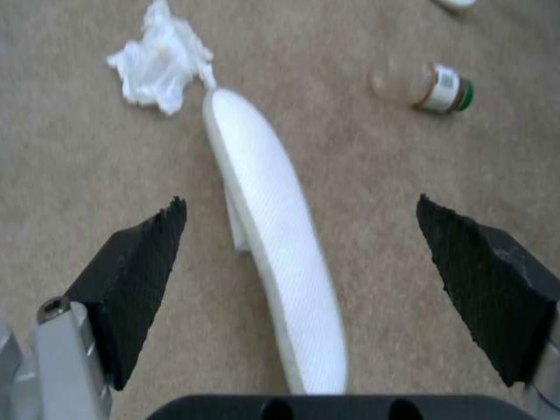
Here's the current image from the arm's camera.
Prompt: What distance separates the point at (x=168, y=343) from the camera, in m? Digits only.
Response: 0.244

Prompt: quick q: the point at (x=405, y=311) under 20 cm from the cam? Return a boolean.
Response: False

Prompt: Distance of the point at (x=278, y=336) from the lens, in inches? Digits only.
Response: 9.3

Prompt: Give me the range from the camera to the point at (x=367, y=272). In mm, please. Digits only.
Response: 327

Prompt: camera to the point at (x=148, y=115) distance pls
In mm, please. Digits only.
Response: 323

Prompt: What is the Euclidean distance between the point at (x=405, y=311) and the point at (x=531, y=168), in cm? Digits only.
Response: 38.7

